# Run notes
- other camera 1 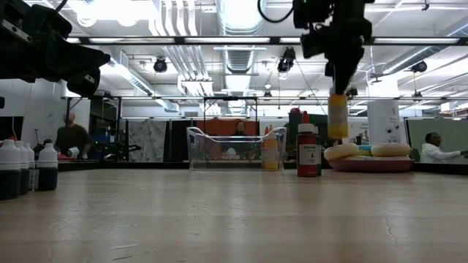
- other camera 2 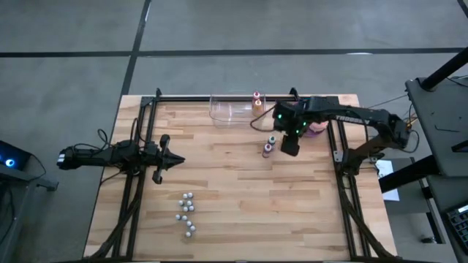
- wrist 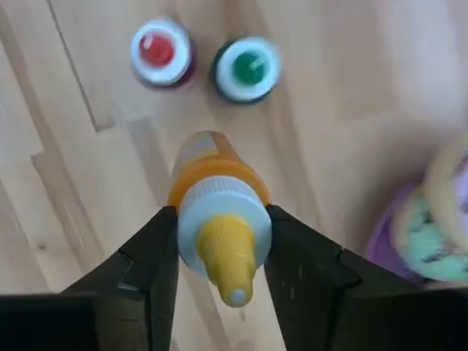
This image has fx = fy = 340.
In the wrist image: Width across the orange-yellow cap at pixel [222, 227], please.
Approximately 0.012 m.
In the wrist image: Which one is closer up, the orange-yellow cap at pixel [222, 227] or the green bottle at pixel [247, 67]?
The orange-yellow cap.
